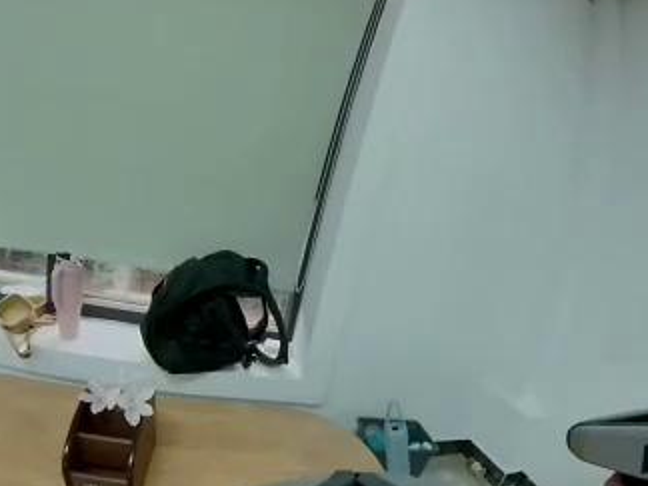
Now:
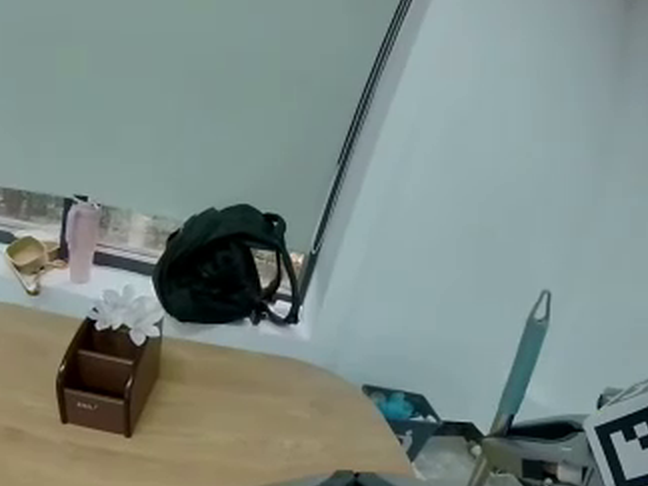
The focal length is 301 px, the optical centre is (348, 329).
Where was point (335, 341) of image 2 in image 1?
[325, 377]
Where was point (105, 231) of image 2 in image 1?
[89, 279]
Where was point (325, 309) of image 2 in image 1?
[313, 345]
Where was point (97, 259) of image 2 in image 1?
[84, 311]
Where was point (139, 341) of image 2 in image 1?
[134, 421]
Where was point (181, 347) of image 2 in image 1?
[174, 406]
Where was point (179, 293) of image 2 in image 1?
[168, 346]
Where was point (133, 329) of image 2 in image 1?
[127, 409]
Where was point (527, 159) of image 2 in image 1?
[502, 178]
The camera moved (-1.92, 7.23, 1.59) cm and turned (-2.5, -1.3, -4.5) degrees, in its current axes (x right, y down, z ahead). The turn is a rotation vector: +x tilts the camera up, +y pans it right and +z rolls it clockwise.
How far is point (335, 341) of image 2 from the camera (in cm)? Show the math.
In image 1: (325, 377)
Lens distortion: small
Corrected for the turn = (325, 377) rotated by (2.5, 1.3, 4.5) degrees = (329, 362)
Disparity in y = 362 - 341 = 21 px
Pixels from centre = 362 - 329 = 33 px
Depth = (focal length * move down - pixels from centre * move ahead) / disparity = (301 * 7.23 - 33 * 1.59) / 21 = (2176.23 - 52.47) / 21 = 2123.76 / 21 = 101.1 cm
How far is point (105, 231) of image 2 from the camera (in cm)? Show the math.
In image 1: (89, 279)
Lens distortion: too large to triangulate
Depth by eye ~ 97.7 cm
